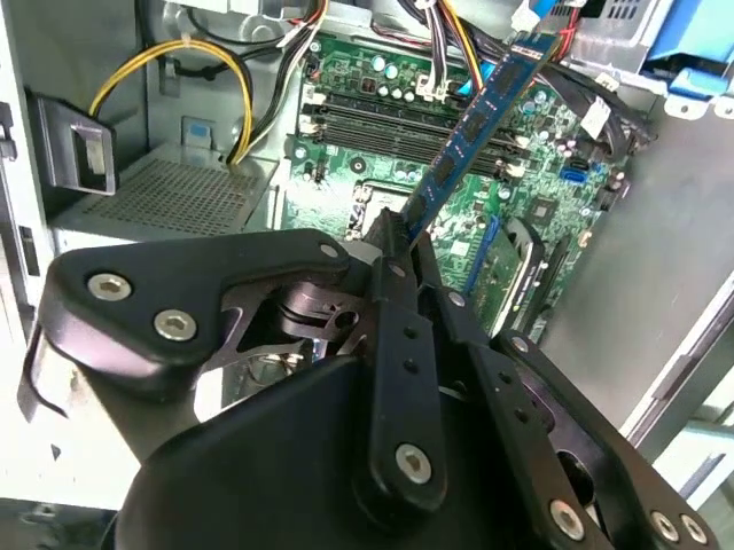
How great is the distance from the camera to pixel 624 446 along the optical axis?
0.099 m

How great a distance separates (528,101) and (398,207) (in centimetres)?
11.6

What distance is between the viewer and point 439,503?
63mm

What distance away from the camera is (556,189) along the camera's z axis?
343 millimetres

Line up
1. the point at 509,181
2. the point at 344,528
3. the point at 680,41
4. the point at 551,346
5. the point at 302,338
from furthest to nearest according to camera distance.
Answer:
the point at 551,346 > the point at 509,181 > the point at 680,41 > the point at 302,338 > the point at 344,528

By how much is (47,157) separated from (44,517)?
2.459 metres

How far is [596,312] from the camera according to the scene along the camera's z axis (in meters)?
0.346

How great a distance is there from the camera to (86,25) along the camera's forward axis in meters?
0.221

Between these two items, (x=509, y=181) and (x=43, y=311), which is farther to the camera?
(x=509, y=181)

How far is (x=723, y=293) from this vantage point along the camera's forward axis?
0.215 metres

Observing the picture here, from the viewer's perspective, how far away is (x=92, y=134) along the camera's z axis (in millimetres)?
189

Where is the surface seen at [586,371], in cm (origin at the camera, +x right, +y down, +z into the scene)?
(16.9, 7.7, 34.5)

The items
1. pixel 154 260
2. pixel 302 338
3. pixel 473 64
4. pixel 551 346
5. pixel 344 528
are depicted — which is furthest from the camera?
pixel 551 346

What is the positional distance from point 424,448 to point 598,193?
33.0 centimetres

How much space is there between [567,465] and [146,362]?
92 millimetres

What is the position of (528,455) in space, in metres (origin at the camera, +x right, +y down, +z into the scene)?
(0.028, 0.031, 0.077)

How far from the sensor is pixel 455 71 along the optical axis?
291 mm

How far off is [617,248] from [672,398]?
126 mm

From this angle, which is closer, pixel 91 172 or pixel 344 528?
pixel 344 528

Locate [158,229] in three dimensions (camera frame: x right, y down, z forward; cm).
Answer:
(-10.3, -2.1, 22.6)

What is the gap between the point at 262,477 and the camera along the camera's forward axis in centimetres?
6.1

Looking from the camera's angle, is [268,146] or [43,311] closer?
[43,311]

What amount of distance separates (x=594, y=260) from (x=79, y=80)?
14.22 inches
